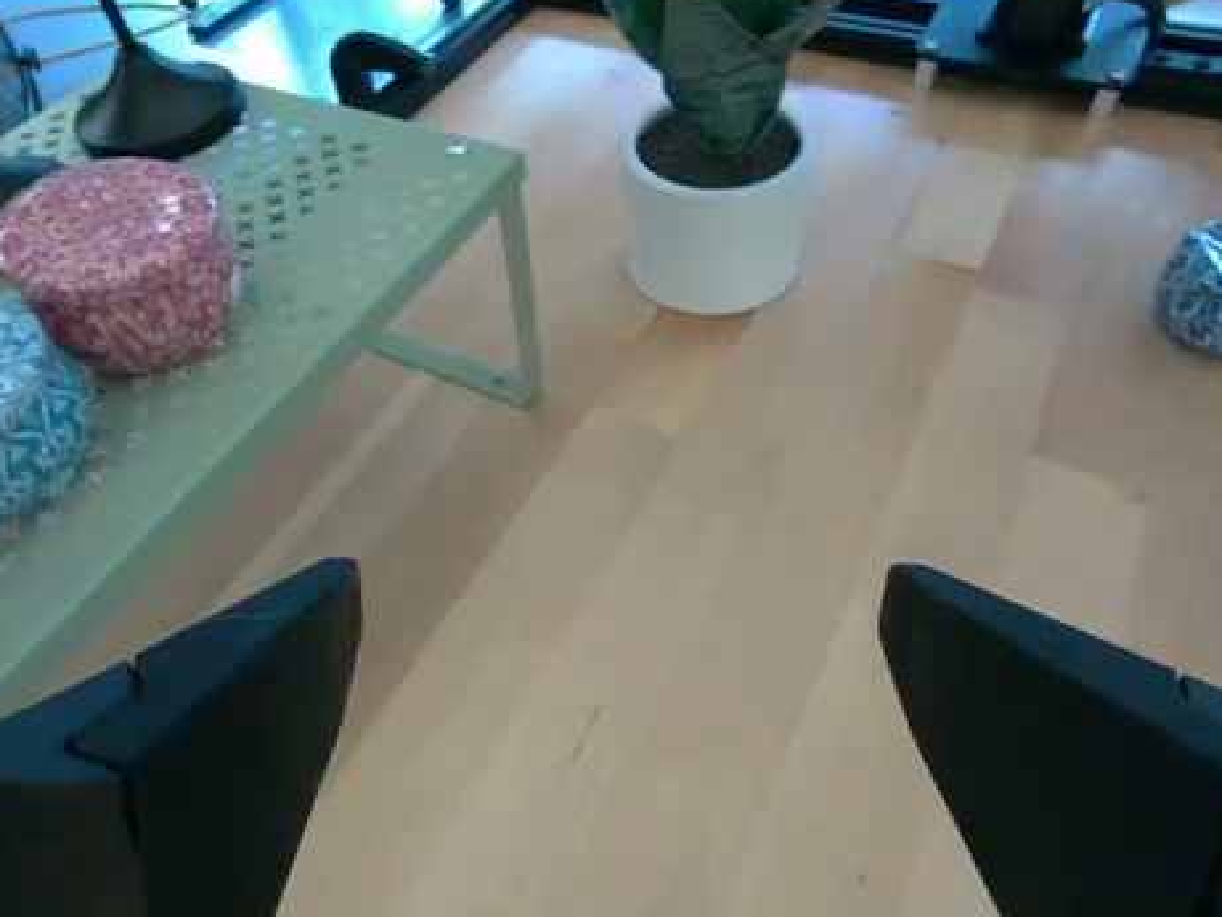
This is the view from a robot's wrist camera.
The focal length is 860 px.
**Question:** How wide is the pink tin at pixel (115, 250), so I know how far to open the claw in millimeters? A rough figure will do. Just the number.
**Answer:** 58

